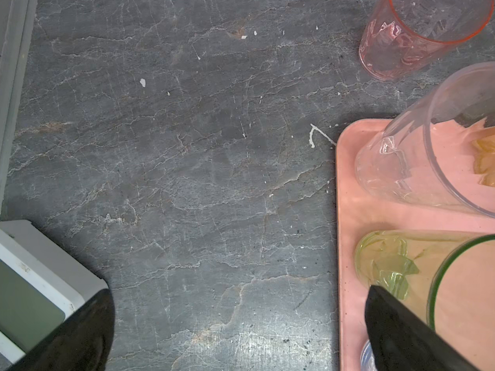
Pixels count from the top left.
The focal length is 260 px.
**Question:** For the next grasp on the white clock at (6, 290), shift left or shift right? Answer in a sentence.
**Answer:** From the hand's current position, the white clock at (6, 290) is to the left.

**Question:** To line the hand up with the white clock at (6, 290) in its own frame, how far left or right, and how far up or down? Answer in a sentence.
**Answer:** To center the white clock at (6, 290) on the tool axis, the gripper moves 209 millimetres left and 121 millimetres down.

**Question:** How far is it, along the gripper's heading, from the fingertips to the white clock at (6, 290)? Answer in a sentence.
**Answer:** The forward offset of the white clock at (6, 290) from the gripper's fingertips along the tool axis is 103 millimetres.

